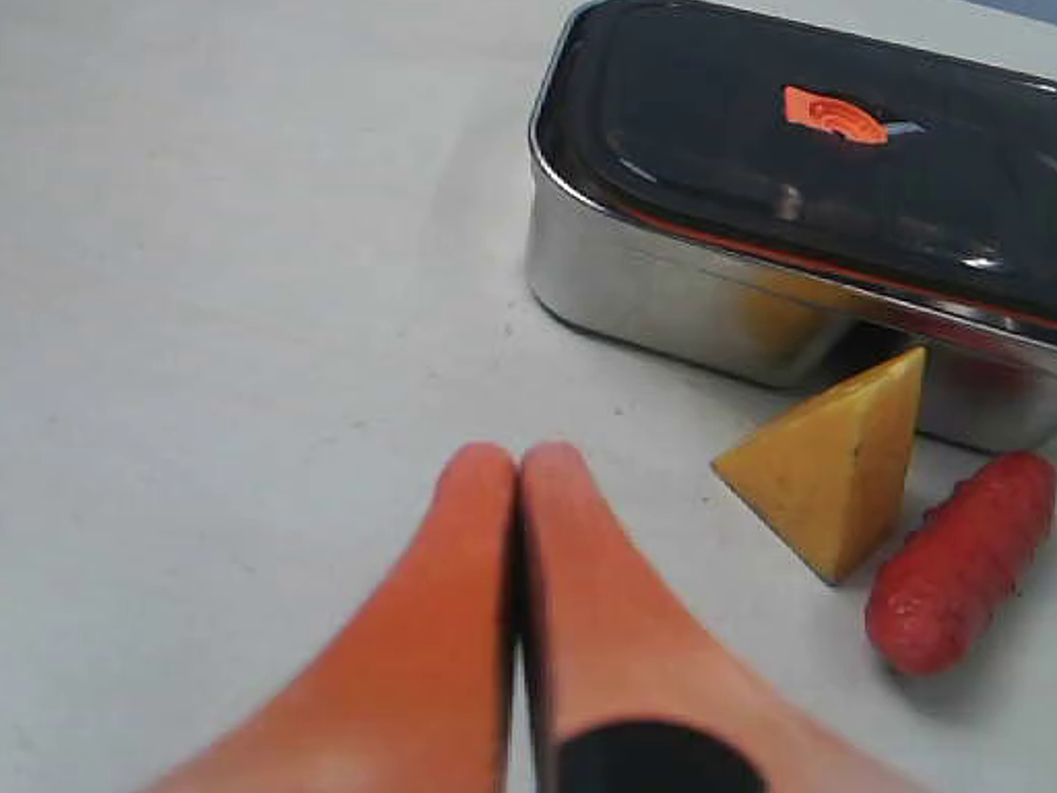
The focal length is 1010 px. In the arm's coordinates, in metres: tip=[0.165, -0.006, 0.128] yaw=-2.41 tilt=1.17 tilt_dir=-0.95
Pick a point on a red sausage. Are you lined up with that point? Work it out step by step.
Red sausage: at (936, 593)
Where the gripper would land if lowered straight down: below the image
Offset right in the image ≈ 0.143 m
Offset up in the image ≈ 0.066 m
Image right, in the arm's axes = (cos(yaw), sin(yaw)) = (cos(-2.41), sin(-2.41)) = (-0.744, -0.668)
Image up, in the arm's axes = (-sin(yaw), cos(yaw)) = (0.668, -0.744)
Move = offset right · image right + offset up · image up = 0.143 · (-0.744, -0.668) + 0.066 · (0.668, -0.744) = (-0.062, -0.145) m
Goal = tip + move = (0.165, -0.006) + (-0.062, -0.145) = (0.103, -0.151) m
Length of the move = √((-0.062)² + (-0.145)²) = 0.158 m
Lined up (within 0.02 m)? 0.158 ≥ 0.02, so no
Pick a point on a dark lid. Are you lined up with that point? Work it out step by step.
Dark lid: at (923, 174)
Where the gripper would land if lowered straight down: below the image
Offset right in the image ≈ 0.153 m
Offset up in the image ≈ 0.187 m
Image right, in the arm's axes = (cos(yaw), sin(yaw)) = (cos(-2.41), sin(-2.41)) = (-0.744, -0.668)
Image up, in the arm's axes = (-sin(yaw), cos(yaw)) = (0.668, -0.744)
Move = offset right · image right + offset up · image up = 0.153 · (-0.744, -0.668) + 0.187 · (0.668, -0.744) = (0.011, -0.241) m
Goal = tip + move = (0.165, -0.006) + (0.011, -0.241) = (0.176, -0.247) m
Length of the move = √(0.011² + (-0.241)²) = 0.241 m
Lined up (within 0.02 m)? 0.241 ≥ 0.02, so no
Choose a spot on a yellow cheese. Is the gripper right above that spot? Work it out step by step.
Yellow cheese: at (822, 473)
Where the gripper would land if lowered straight down: below the image
Offset right in the image ≈ 0.121 m
Offset up in the image ≈ 0.102 m
Image right, in the arm's axes = (cos(yaw), sin(yaw)) = (cos(-2.41), sin(-2.41)) = (-0.744, -0.668)
Image up, in the arm's axes = (-sin(yaw), cos(yaw)) = (0.668, -0.744)
Move = offset right · image right + offset up · image up = 0.121 · (-0.744, -0.668) + 0.102 · (0.668, -0.744) = (-0.022, -0.157) m
Goal = tip + move = (0.165, -0.006) + (-0.022, -0.157) = (0.143, -0.163) m
Length of the move = √((-0.022)² + (-0.157)²) = 0.159 m
Lined up (within 0.02 m)? 0.159 ≥ 0.02, so no
